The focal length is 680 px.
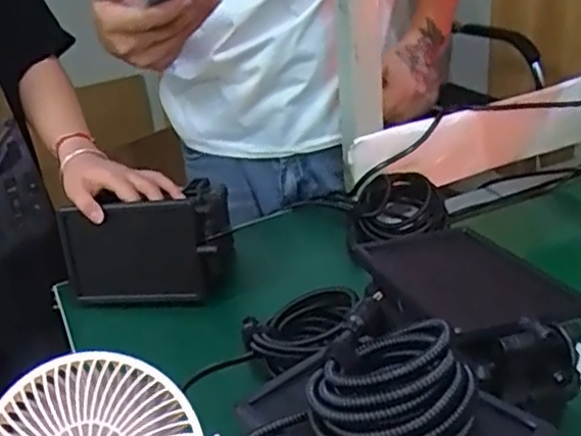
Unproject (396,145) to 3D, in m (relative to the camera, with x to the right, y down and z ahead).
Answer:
(0.134, -0.092, 0.874)

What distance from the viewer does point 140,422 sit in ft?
1.46

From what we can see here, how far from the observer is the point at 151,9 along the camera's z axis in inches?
23.99

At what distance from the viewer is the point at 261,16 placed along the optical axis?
86.3 cm

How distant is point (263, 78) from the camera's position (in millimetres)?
888

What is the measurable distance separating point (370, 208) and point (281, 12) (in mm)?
272

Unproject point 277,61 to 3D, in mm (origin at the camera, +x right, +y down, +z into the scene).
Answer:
(-17, -198, 868)

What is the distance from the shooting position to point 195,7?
65.0 cm

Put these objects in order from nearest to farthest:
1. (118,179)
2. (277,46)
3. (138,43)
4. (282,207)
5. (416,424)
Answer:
(416,424) → (138,43) → (118,179) → (277,46) → (282,207)

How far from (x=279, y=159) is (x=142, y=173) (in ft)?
0.78

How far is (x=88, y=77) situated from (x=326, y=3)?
4.151 feet

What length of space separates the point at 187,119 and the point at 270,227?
0.700ft

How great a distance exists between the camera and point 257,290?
766 millimetres

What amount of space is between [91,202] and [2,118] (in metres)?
0.22

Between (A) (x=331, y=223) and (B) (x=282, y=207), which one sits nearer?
(A) (x=331, y=223)

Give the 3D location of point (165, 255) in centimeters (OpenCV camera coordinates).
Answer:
(-14.0, 4.2, 75.5)

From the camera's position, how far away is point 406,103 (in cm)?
91.3

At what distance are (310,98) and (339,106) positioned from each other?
1.59 inches

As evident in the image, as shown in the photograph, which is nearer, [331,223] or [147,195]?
[147,195]

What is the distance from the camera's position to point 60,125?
1.09 m

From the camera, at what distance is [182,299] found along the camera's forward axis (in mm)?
761

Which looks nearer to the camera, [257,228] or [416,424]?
[416,424]

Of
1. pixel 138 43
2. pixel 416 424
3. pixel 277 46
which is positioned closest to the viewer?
pixel 416 424
